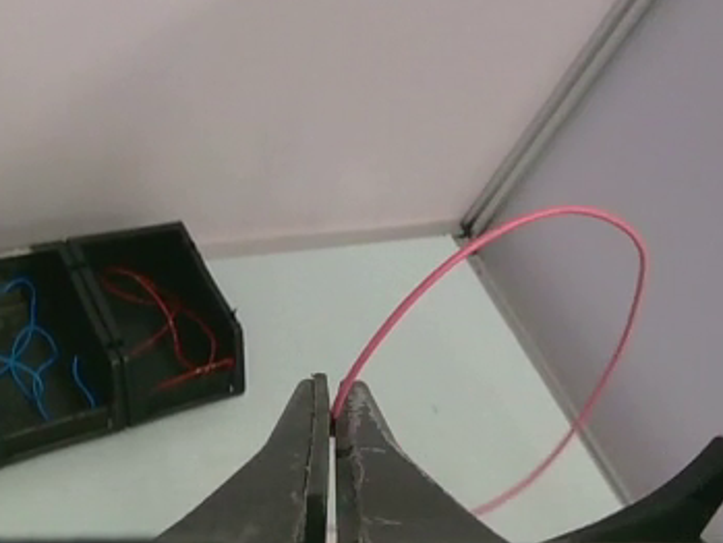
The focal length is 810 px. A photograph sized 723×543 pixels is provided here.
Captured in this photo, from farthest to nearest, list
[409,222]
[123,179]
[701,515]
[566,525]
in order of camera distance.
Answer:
[409,222] → [566,525] → [123,179] → [701,515]

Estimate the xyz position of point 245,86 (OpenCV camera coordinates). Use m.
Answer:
(-0.111, -0.176, 0.775)

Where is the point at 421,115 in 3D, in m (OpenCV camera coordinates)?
(0.069, -0.179, 0.939)

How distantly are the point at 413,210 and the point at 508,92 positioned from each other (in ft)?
0.69

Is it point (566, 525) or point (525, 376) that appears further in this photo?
point (525, 376)

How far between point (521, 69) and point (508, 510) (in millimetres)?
501

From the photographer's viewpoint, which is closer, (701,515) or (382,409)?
(701,515)

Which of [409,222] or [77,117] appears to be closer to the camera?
[77,117]

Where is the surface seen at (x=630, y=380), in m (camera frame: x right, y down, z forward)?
(0.329, 0.133, 0.992)

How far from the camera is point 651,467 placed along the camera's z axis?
0.98 metres

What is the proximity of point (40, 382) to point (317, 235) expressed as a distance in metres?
0.41

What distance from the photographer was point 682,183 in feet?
3.00

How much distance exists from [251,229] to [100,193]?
210 millimetres

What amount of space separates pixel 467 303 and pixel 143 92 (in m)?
0.50

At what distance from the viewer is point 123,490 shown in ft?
2.29

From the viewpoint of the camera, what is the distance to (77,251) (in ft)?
2.46

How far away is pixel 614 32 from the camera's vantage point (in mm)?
948

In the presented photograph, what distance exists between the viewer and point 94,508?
0.68 m

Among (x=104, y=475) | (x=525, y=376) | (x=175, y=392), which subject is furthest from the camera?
(x=525, y=376)

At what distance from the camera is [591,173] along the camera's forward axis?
3.319ft

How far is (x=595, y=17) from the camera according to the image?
37.08 inches

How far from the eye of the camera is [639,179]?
0.96 meters

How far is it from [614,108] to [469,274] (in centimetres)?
27.6
